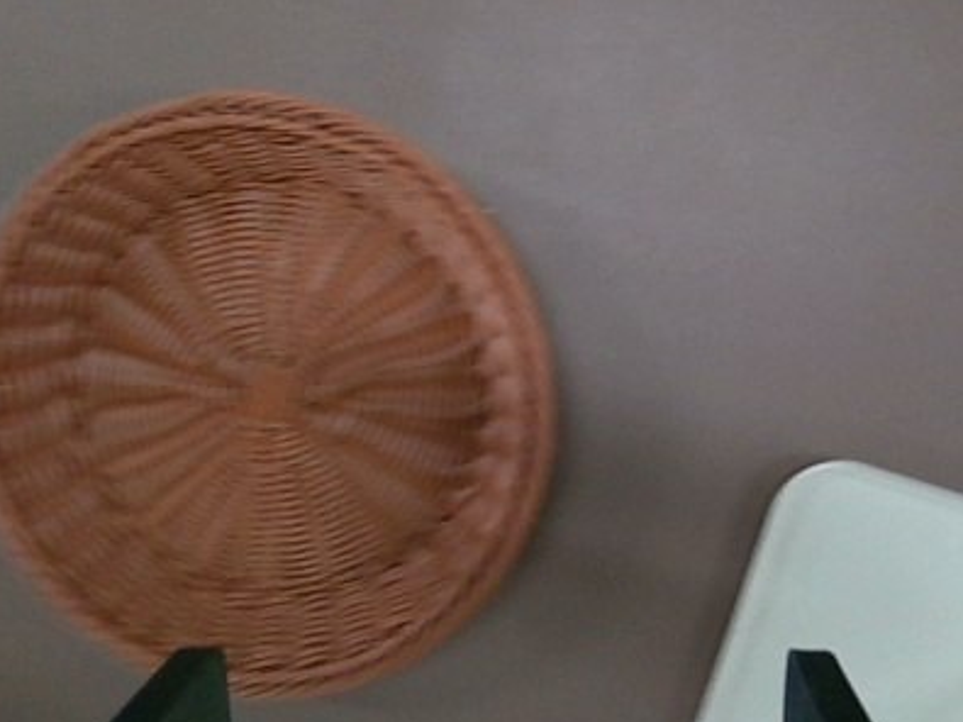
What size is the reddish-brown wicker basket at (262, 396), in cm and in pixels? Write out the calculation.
Physical size ≈ 29.0 cm
Edge pixels: (40, 176), (474, 611)
Size in pixels = √((474 - 40)² + (611 - 176)²) = 614 px
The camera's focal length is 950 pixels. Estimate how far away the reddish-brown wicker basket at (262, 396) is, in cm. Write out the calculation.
Distance from the camera = focal length · physical size / size in pixels = 950 · 29.0 / 614 = 44.9 cm
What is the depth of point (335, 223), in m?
0.481
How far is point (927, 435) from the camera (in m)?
0.493
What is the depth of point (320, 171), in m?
0.465
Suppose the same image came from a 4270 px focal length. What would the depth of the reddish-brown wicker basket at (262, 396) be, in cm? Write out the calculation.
Distance from the camera = focal length · physical size / size in pixels = 4270 · 29.0 / 614 = 201.7 cm
